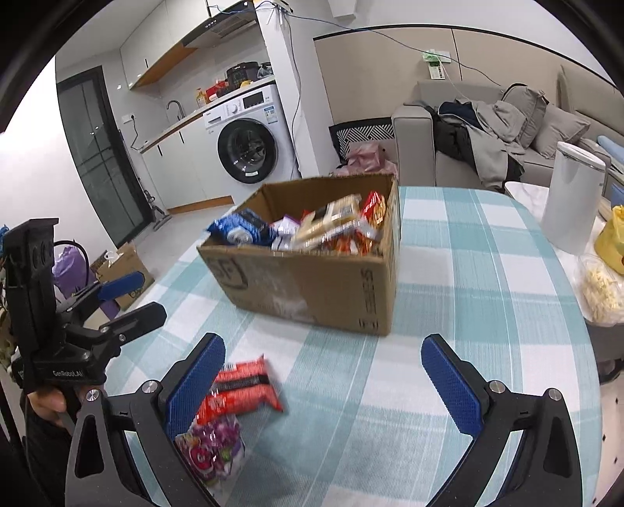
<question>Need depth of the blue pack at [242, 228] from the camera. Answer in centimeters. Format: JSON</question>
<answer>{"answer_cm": 25.8}</answer>
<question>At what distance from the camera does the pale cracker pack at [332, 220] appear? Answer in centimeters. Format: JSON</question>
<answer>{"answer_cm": 20.2}</answer>
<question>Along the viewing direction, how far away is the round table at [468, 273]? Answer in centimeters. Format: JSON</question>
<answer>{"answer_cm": 27.5}</answer>
